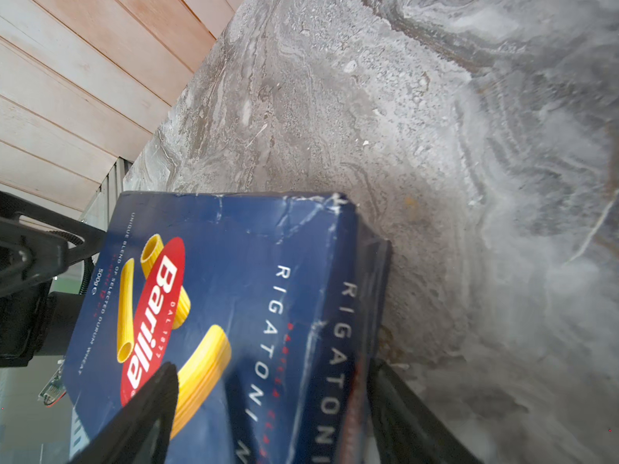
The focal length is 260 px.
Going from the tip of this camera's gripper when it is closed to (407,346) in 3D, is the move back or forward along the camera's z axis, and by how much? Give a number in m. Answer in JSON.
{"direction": "forward", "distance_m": 0.041}

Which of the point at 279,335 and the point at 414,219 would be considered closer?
the point at 279,335

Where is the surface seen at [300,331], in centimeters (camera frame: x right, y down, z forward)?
(-0.4, 3.0, 8.5)

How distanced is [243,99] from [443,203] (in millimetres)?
228

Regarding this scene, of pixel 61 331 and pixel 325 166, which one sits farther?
pixel 61 331

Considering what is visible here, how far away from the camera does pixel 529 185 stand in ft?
0.43

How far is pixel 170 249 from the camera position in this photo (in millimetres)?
138

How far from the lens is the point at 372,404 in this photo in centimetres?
9.9

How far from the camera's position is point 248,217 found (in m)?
0.11

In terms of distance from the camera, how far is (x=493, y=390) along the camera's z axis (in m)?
0.12

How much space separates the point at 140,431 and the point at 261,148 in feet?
0.70

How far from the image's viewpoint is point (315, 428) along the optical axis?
0.263 feet

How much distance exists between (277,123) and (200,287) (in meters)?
0.17

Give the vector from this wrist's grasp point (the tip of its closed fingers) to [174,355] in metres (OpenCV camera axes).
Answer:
(-0.046, 0.005, 0.019)

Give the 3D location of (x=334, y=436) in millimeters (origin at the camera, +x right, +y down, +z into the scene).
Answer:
(7, 60, 84)

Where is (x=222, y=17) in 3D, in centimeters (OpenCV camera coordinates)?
(-14.5, -33.4, 40.7)

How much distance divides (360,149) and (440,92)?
51 millimetres

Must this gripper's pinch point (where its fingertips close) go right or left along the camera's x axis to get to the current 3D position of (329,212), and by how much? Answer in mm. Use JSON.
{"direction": "right", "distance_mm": 23}

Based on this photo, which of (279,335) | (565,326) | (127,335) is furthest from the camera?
(127,335)

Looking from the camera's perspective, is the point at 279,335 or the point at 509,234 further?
the point at 509,234

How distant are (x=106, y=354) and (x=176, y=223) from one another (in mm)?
91

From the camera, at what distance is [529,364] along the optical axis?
11.4 centimetres

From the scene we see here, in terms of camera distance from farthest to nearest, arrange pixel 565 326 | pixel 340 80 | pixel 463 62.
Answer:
1. pixel 340 80
2. pixel 463 62
3. pixel 565 326

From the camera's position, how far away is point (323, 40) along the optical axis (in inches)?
9.18

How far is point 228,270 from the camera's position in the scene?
0.11 metres

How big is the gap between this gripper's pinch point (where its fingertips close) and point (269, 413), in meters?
0.01

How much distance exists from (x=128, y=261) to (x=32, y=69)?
408mm
